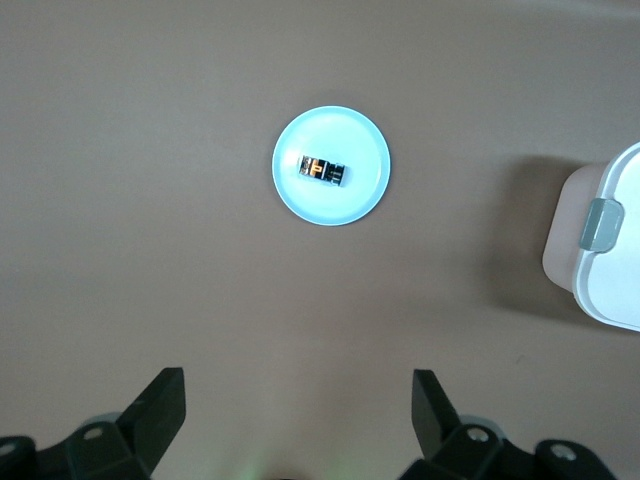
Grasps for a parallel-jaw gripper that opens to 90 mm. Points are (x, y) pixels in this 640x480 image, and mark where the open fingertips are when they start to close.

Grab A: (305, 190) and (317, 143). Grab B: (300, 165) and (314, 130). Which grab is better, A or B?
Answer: A

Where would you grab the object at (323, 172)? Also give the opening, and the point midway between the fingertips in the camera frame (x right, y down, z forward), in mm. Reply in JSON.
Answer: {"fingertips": [[316, 185], [326, 154]], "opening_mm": 51, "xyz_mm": [-2, -118, 621]}

